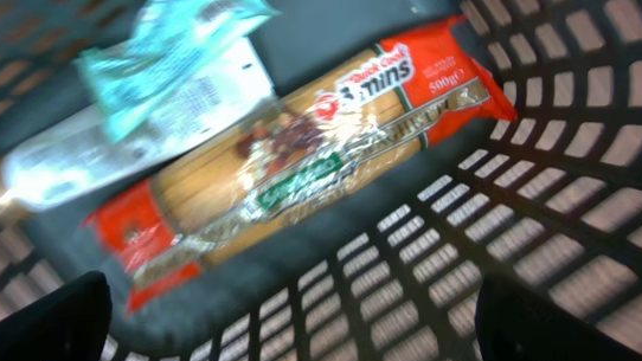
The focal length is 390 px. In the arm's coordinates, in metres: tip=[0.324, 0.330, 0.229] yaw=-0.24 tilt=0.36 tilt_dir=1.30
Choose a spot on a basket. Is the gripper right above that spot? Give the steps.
Basket: at (570, 216)
Where the gripper would land: (281, 183)
Offset right in the image ≈ 0.131 m
Offset up in the image ≈ 0.002 m
Image right, in the arm's axes = (cos(yaw), sin(yaw)) = (cos(-0.24), sin(-0.24)) = (0.971, -0.238)
Image up, in the arm's axes = (-sin(yaw), cos(yaw)) = (0.238, 0.971)
Move = offset right * image right + offset up * image up = 0.131 * (0.971, -0.238) + 0.002 * (0.238, 0.971) = (0.128, -0.029) m
Target = tip + move = (0.324, 0.330) + (0.128, -0.029) = (0.452, 0.301) m
Distance to move = sqrt(0.128^2 + (-0.029)^2) = 0.131 m
Lined up (within 0.02 m)? 0.131 >= 0.02, so no
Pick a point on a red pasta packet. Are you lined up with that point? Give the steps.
Red pasta packet: at (297, 168)
Where the gripper would land: (281, 183)
Offset right in the image ≈ 0.011 m
Offset up in the image ≈ 0.011 m
Image right, in the arm's axes = (cos(yaw), sin(yaw)) = (cos(-0.24), sin(-0.24)) = (0.971, -0.238)
Image up, in the arm's axes = (-sin(yaw), cos(yaw)) = (0.238, 0.971)
Move = offset right * image right + offset up * image up = 0.011 * (0.971, -0.238) + 0.011 * (0.238, 0.971) = (0.013, 0.008) m
Target = tip + move = (0.324, 0.330) + (0.013, 0.008) = (0.337, 0.338) m
Distance to move = sqrt(0.013^2 + 0.008^2) = 0.015 m
Lined up (within 0.02 m)? 0.015 < 0.02, so yes
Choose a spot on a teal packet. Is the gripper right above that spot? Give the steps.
Teal packet: at (179, 44)
Where the gripper would land: (281, 183)
Offset right in the image ≈ -0.066 m
Offset up in the image ≈ 0.090 m
Image right, in the arm's axes = (cos(yaw), sin(yaw)) = (cos(-0.24), sin(-0.24)) = (0.971, -0.238)
Image up, in the arm's axes = (-sin(yaw), cos(yaw)) = (0.238, 0.971)
Move = offset right * image right + offset up * image up = -0.066 * (0.971, -0.238) + 0.090 * (0.238, 0.971) = (-0.043, 0.103) m
Target = tip + move = (0.324, 0.330) + (-0.043, 0.103) = (0.281, 0.433) m
Distance to move = sqrt((-0.043)^2 + 0.103^2) = 0.112 m
Lined up (within 0.02 m)? 0.112 >= 0.02, so no
